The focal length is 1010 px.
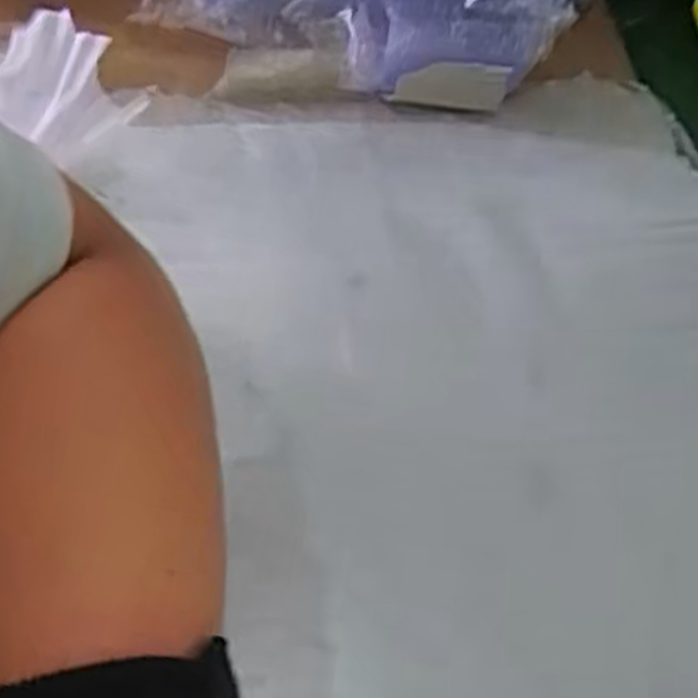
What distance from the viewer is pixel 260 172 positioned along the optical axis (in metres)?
0.419

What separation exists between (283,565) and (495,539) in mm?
75

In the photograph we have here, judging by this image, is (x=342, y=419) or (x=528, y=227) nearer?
(x=342, y=419)

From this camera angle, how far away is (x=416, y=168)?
16.68 inches

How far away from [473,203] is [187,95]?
136 mm

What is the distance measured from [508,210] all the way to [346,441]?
12.7 cm

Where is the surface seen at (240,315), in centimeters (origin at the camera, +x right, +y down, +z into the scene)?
(-4.2, -1.3, 38.6)

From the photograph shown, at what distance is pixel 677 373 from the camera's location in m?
0.402

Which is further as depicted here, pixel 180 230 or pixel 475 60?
pixel 475 60

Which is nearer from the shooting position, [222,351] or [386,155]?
[222,351]

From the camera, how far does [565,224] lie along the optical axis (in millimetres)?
425

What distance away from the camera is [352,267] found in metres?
0.398

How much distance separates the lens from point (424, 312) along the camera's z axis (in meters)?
0.398

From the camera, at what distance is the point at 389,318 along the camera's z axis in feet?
1.300

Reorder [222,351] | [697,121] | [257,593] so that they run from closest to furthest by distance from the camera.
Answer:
[257,593] < [222,351] < [697,121]

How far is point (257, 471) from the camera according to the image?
1.187ft

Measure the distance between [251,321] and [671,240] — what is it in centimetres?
18.1

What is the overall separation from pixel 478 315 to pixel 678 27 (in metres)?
0.240

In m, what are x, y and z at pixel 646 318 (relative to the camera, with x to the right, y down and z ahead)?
(0.118, -0.012, 0.409)

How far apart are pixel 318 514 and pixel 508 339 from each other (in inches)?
4.11

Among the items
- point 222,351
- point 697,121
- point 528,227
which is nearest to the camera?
point 222,351

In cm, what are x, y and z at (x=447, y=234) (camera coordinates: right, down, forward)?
(4.0, -4.7, 41.6)

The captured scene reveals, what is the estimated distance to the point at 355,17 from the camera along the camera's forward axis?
1.438ft
